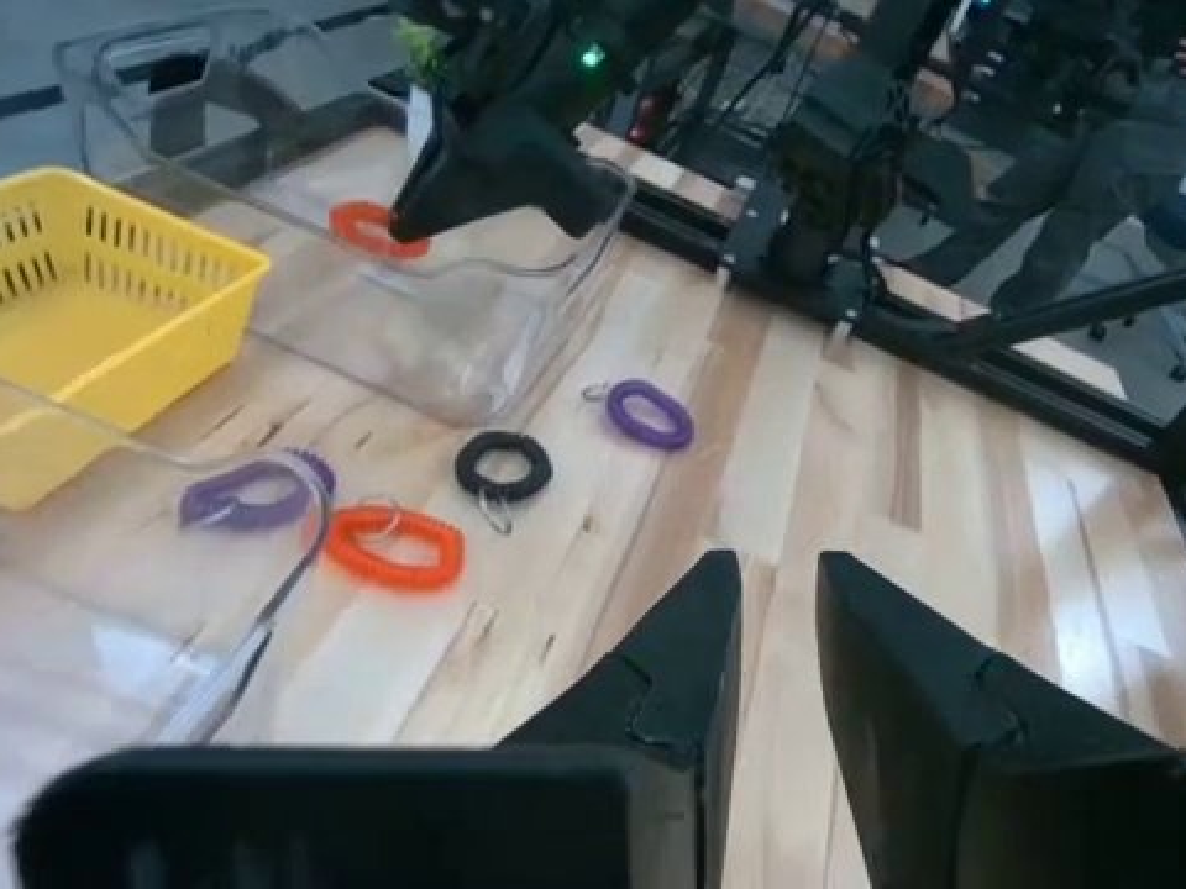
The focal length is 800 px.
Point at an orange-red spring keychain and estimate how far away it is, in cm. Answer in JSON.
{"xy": [361, 522], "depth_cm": 36.8}
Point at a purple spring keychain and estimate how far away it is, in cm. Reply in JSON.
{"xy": [213, 507], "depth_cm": 34.7}
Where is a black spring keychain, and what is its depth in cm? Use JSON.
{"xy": [497, 495], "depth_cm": 40.6}
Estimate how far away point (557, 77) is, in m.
0.370
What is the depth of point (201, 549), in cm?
33.1
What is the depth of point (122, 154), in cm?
40.6
